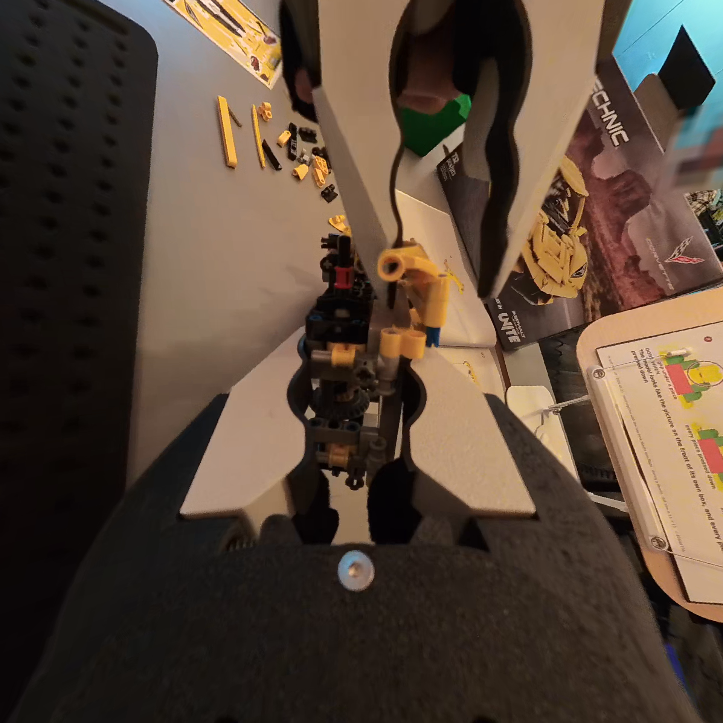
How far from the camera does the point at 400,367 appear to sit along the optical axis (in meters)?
0.11

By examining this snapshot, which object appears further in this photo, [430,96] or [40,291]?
[40,291]

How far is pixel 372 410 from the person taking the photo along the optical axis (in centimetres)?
29.4

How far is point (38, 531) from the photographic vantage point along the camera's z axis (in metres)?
0.15

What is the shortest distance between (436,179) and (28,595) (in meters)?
0.71

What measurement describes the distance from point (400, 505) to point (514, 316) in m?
0.40

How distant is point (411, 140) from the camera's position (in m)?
0.54

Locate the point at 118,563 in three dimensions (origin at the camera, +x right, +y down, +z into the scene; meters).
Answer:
(-0.043, 0.036, 0.054)

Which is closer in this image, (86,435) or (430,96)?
(430,96)

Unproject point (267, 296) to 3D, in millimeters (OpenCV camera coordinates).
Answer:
(-92, -63, 295)

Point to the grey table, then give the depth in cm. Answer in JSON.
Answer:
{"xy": [219, 273], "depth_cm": 27.4}

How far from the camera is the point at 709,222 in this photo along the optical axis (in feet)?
8.67

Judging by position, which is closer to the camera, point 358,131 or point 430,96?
point 358,131

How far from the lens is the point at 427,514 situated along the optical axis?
74 millimetres

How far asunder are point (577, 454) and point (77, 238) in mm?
2695

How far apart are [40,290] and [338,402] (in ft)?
0.66

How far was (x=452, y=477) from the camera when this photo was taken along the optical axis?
0.07 metres

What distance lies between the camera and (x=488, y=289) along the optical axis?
4.34 inches
